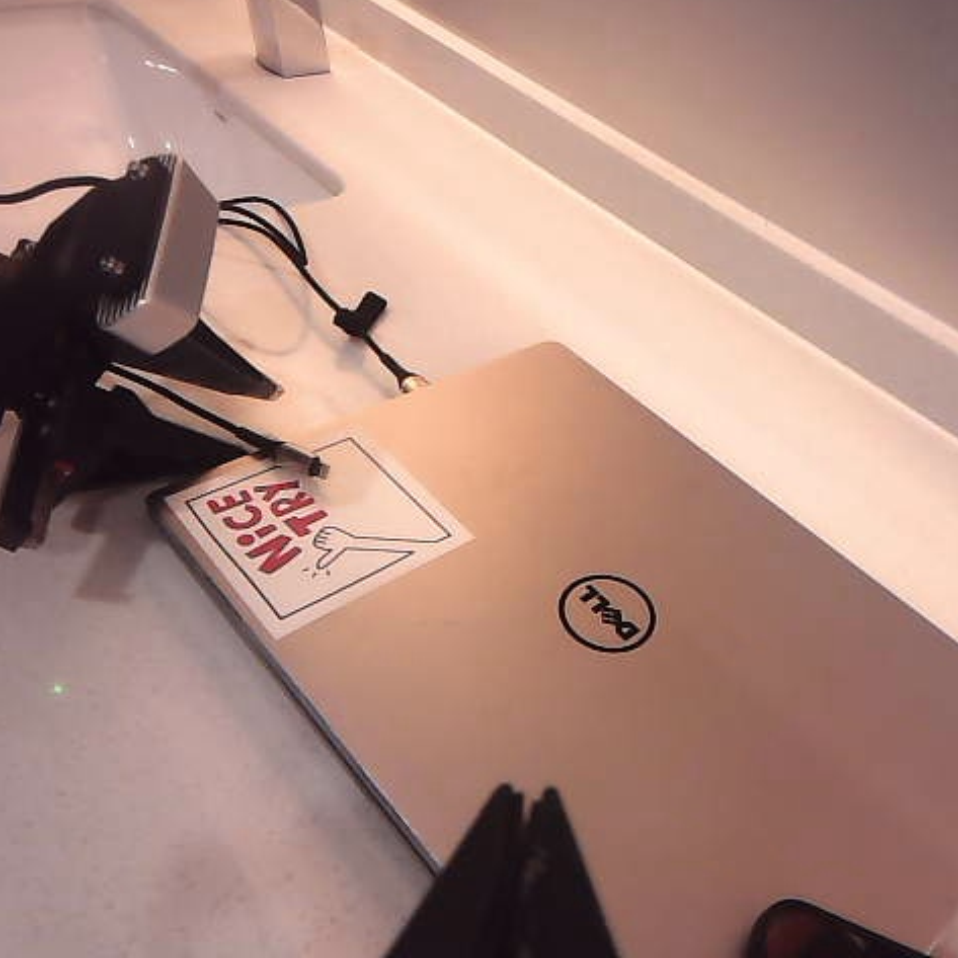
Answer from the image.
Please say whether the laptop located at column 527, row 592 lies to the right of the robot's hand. No.
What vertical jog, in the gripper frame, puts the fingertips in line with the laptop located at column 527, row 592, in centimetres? Down by 15.9 centimetres.
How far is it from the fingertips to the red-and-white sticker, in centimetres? Approximately 30.4 centimetres.
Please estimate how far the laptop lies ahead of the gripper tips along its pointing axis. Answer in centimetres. Approximately 23.2 centimetres.
